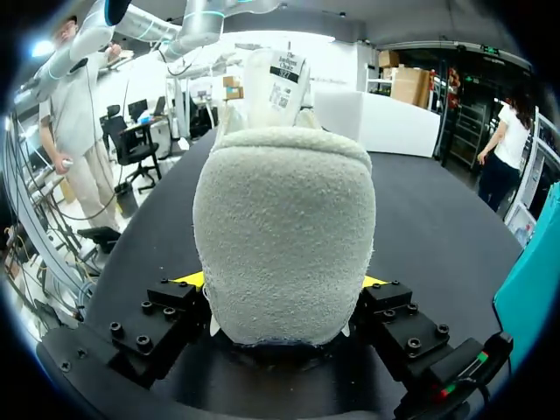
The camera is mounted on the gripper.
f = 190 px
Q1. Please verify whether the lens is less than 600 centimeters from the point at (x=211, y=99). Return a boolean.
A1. True

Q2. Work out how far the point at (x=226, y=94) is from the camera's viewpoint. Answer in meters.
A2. 3.445 meters.

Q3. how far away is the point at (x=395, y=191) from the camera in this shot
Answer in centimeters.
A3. 25.1 centimeters.

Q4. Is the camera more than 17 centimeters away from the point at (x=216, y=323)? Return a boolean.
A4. False

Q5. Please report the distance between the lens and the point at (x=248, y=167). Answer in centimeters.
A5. 5.3 centimeters.

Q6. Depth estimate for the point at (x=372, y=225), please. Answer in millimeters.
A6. 61 millimeters.

